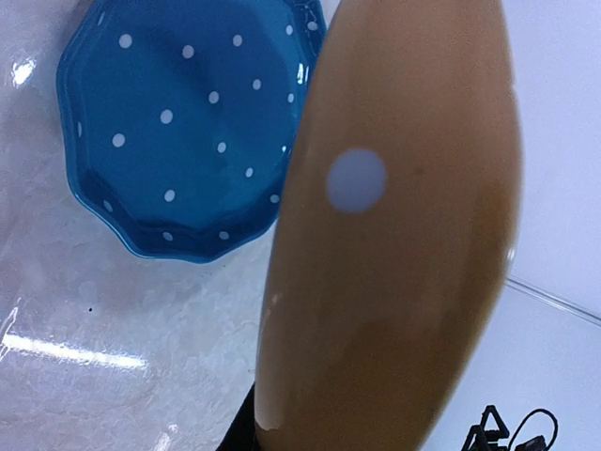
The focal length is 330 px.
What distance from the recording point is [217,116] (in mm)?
193

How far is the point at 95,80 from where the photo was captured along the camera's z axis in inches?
4.91

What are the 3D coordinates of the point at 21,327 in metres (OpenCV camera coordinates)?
(-0.153, 0.055, 0.130)

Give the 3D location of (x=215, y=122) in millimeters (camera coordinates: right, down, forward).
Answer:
(-53, -64, 193)

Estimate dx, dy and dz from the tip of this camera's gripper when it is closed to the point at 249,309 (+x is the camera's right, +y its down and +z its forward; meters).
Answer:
(-0.050, 0.028, 0.210)

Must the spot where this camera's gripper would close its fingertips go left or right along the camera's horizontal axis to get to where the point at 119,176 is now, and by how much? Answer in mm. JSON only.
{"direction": "left", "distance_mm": 96}

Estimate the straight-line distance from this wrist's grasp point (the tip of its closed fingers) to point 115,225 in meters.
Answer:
0.122

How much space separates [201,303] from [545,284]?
0.994m

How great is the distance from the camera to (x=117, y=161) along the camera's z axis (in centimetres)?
15.1

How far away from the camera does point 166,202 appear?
18.4cm

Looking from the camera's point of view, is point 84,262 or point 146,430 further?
point 146,430

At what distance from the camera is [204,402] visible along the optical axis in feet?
0.972

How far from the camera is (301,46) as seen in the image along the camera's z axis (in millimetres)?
223

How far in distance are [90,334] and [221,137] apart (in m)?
0.150

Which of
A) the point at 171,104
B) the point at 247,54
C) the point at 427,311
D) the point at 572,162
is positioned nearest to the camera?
the point at 427,311

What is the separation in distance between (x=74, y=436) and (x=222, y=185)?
223 mm

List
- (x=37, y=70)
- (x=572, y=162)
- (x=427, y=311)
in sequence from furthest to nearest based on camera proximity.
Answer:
1. (x=572, y=162)
2. (x=37, y=70)
3. (x=427, y=311)

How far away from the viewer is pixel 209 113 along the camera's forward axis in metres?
0.188

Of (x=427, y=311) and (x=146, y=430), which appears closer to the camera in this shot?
(x=427, y=311)

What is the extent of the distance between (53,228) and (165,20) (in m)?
0.122

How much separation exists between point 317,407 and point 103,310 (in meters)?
0.171

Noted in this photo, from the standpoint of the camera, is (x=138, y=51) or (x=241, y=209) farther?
(x=241, y=209)

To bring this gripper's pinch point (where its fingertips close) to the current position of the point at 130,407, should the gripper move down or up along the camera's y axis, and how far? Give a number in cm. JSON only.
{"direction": "down", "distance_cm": 9.5}

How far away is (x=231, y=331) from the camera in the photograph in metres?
0.292

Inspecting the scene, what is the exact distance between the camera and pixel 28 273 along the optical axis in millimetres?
129

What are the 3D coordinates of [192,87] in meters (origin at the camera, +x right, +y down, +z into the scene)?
(-0.062, -0.079, 0.171)

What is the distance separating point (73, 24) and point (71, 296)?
0.142 metres
